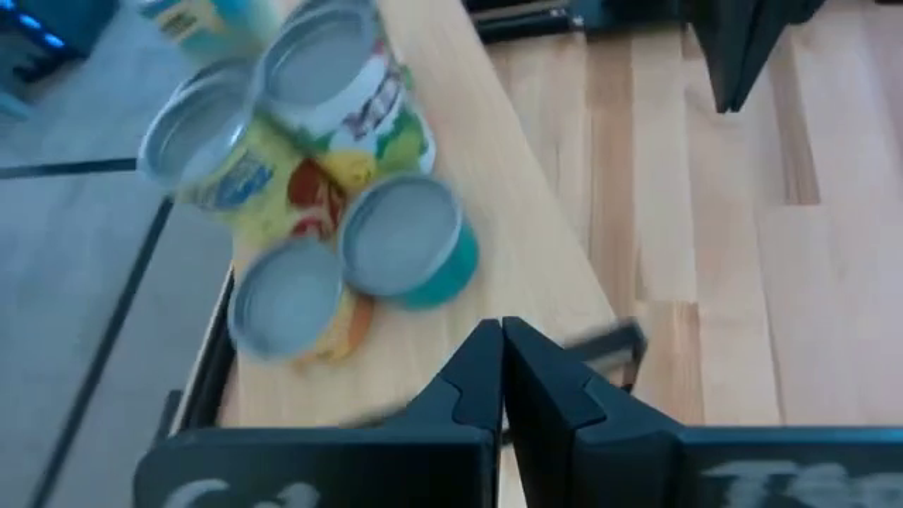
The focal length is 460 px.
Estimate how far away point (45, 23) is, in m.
2.443
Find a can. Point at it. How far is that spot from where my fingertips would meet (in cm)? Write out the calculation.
Where the fingertips would meet: pixel (498, 338), depth ≈ 11.0 cm
Can: pixel (409, 249), depth ≈ 21.6 cm
Ahead = object depth - fingertip depth = 21.6 - 11.0 = 10.6 cm
Right of the fingertips ≈ -3.2 cm
Down from the fingertips ≈ -2.4 cm
Distance = √(ahead² + right² + down²) = √(10.6² + (-3.2)² + (-2.4)²) = 11.3 cm
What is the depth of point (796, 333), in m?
0.303
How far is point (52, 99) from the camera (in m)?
2.555
